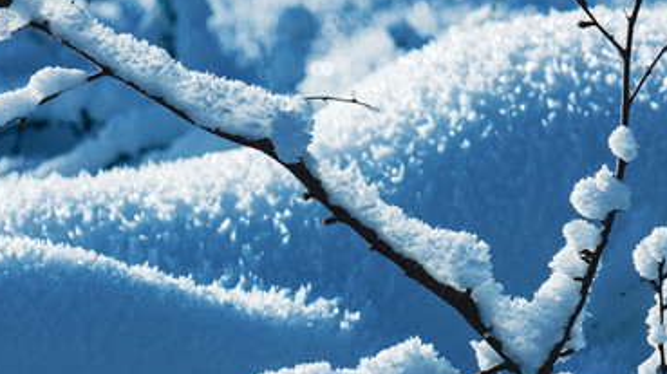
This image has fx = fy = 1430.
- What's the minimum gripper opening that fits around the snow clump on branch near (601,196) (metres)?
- Roughly 0.025 metres.
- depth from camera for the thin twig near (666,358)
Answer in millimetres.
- Roughly 653 millimetres.
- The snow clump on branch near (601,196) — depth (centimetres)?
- Roughly 62.2 centimetres.
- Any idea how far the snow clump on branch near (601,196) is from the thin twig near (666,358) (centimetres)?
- Roughly 8.6 centimetres.
